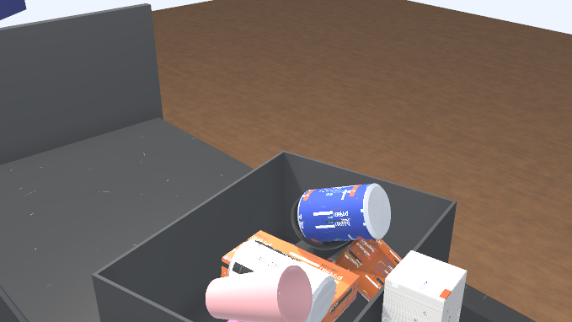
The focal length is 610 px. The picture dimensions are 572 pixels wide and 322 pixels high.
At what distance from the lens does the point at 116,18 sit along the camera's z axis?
1.411 metres

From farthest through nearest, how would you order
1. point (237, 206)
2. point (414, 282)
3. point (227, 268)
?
point (237, 206), point (227, 268), point (414, 282)

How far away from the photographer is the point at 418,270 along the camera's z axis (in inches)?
26.51

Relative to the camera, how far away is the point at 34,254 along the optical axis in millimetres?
1044

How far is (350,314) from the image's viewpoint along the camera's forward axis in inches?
35.34

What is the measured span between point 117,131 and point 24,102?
0.772 ft

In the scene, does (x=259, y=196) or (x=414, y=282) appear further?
(x=259, y=196)

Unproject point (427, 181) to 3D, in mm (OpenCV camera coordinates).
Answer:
(634, 93, 2713)

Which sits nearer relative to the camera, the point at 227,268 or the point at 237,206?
the point at 227,268

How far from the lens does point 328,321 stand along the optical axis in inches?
30.14

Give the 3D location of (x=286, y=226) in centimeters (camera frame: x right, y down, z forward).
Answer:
(0.2, 11.5, 107.1)

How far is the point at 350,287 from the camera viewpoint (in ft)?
2.619

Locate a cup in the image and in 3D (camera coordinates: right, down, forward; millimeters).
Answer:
(262, 297), at (-25, 146, 653)

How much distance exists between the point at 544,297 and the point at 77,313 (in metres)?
1.612

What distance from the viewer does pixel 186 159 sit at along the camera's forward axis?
53.62 inches

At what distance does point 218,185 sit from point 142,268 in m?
0.483

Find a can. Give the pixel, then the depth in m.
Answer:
(344, 213), 0.791 m

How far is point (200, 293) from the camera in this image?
2.978ft

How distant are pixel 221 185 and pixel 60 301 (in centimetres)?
41.7
